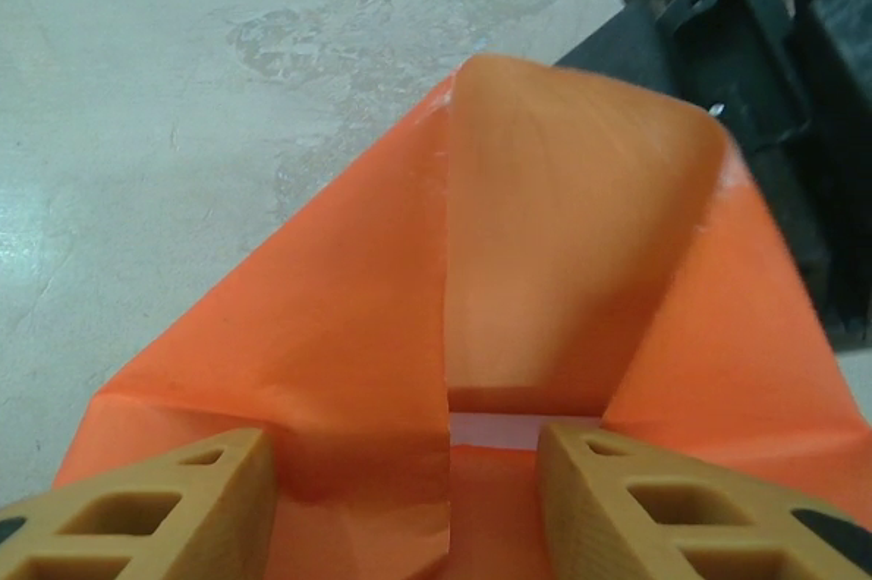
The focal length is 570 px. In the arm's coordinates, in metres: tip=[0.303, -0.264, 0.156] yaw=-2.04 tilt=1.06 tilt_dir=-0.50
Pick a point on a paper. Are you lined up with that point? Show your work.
Paper: pixel (375, 336)
Spot straight below the gripper: (402, 450)
Offset right in the image ≈ -0.005 m
Offset up in the image ≈ 0.014 m
Image right, in the arm's axes = (cos(yaw), sin(yaw)) = (cos(-2.04), sin(-2.04)) = (-0.452, -0.892)
Image up, in the arm's axes = (-sin(yaw), cos(yaw)) = (0.892, -0.452)
Move = offset right × image right + offset up × image up = -0.005 × (-0.452, -0.892) + 0.014 × (0.892, -0.452) = (0.015, -0.002) m
Goal = tip + move = (0.303, -0.264) + (0.015, -0.002) = (0.318, -0.266) m
Distance to move = √(0.015² + (-0.002)²) = 0.015 m
Lined up (within 0.02 m)? 0.015 < 0.02, so yes
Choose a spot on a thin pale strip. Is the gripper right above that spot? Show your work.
Thin pale strip: pixel (521, 432)
Spot straight below the gripper: (402, 450)
Offset right in the image ≈ 0.021 m
Offset up in the image ≈ 0.004 m
Image right, in the arm's axes = (cos(yaw), sin(yaw)) = (cos(-2.04), sin(-2.04)) = (-0.452, -0.892)
Image up, in the arm's axes = (-sin(yaw), cos(yaw)) = (0.892, -0.452)
Move = offset right × image right + offset up × image up = 0.021 × (-0.452, -0.892) + 0.004 × (0.892, -0.452) = (-0.006, -0.021) m
Goal = tip + move = (0.303, -0.264) + (-0.006, -0.021) = (0.297, -0.285) m
Distance to move = √((-0.006)² + (-0.021)²) = 0.022 m
Lined up (within 0.02 m)? 0.022 ≥ 0.02, so no
